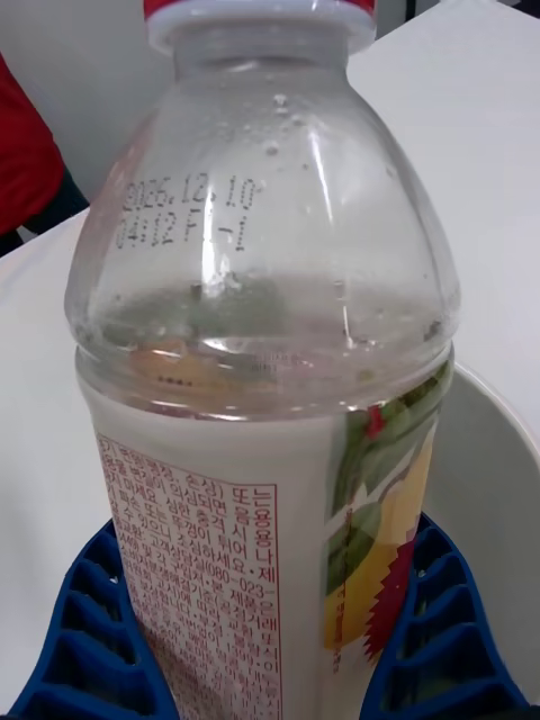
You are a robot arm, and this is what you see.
Q1. At what distance from the camera does pixel (519, 125) appear, in centimetres? Digits only.
A1. 57.4

Q2. At what distance from the camera does pixel (483, 30) appear, in centimetres? Digits only.
A2. 67.5

Q3. At what distance from the camera does pixel (396, 127) appear, in centimetres? Digits only.
A3. 62.9

Q4. At what distance from the camera does pixel (362, 62) appear, in centimetres? Digits only.
A4. 72.0

Q5. At what distance from the camera does pixel (407, 108) appear, in centimetres? Digits only.
A5. 64.3

Q6. At what distance from the camera does pixel (433, 142) appear, in centimetres? Digits only.
A6. 59.9

Q7. i need the depth for pixel (504, 475)
Measure in centimetres. Digits only.
A7. 21.5

